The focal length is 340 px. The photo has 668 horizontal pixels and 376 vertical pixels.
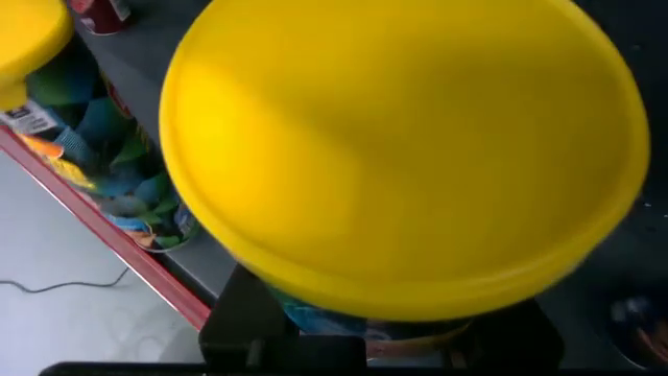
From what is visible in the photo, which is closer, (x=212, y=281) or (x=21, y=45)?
(x=21, y=45)

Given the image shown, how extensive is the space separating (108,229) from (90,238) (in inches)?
1.35

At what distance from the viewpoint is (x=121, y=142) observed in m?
0.197

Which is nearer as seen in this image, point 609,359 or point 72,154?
point 72,154

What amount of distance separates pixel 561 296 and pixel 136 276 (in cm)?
38.3

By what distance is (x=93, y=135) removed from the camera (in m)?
0.179

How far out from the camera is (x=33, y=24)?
5.58 inches

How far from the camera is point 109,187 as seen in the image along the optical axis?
0.698 feet

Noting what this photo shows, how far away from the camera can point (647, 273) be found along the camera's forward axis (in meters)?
0.309

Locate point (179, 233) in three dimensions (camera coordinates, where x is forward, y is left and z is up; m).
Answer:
(0.296, 0.130, -0.037)

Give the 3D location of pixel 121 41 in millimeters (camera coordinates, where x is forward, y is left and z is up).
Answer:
(469, 286, 206)

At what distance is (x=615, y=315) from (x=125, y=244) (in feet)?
1.433

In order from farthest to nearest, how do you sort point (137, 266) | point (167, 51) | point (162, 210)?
point (167, 51), point (137, 266), point (162, 210)

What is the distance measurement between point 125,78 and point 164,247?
25.9 centimetres

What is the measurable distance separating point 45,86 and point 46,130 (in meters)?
0.024

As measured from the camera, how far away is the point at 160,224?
27.1cm

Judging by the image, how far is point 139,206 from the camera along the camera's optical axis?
0.240 m

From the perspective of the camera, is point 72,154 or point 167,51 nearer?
point 72,154

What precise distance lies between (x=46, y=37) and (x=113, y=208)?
0.413ft

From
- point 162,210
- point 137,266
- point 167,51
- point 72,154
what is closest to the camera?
point 72,154

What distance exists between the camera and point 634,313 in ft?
0.899

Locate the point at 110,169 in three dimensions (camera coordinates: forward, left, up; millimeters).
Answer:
(202, 129, 13)

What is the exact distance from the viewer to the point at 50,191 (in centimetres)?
36.6
